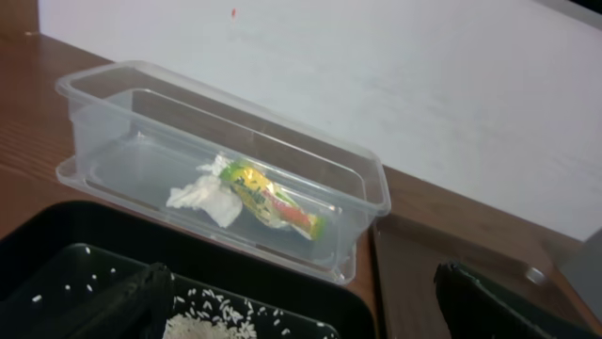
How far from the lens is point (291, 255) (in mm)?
321

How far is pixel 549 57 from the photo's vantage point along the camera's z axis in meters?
0.517

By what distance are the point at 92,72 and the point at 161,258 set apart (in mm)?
195

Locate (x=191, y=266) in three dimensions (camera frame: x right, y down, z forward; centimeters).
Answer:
(-9.7, 8.2, 26.2)

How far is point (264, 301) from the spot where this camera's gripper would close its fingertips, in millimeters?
196

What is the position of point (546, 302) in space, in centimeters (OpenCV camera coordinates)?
(33.6, 18.3, 41.9)

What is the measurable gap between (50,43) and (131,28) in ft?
0.521

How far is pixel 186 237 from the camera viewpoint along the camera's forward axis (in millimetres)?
252

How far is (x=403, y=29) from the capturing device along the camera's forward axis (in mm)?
518

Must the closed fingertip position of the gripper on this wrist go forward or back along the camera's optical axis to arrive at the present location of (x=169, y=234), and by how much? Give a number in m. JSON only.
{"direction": "forward", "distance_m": 0.156}

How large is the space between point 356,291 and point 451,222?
0.931 feet

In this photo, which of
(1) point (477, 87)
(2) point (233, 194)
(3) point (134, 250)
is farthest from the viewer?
(1) point (477, 87)

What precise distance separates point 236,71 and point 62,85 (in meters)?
0.349

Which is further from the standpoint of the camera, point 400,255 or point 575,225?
point 575,225

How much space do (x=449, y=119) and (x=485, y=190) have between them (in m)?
0.188

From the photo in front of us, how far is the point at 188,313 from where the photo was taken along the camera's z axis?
239mm

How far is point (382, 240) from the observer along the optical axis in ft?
1.343

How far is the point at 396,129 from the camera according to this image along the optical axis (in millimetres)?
599

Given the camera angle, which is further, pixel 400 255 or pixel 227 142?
pixel 227 142

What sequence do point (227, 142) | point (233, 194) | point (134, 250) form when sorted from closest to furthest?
point (134, 250) → point (233, 194) → point (227, 142)

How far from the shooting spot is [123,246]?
0.847ft

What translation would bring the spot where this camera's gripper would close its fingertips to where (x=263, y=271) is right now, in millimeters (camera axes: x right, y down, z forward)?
(-33, 53, 166)

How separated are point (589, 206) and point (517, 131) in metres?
0.252

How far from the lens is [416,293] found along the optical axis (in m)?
0.345

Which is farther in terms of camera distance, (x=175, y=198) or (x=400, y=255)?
(x=400, y=255)

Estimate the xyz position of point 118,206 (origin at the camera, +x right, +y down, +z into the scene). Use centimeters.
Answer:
(-18.6, 3.6, 30.4)

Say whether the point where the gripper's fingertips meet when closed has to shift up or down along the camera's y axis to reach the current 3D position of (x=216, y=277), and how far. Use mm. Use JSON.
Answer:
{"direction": "down", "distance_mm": 59}
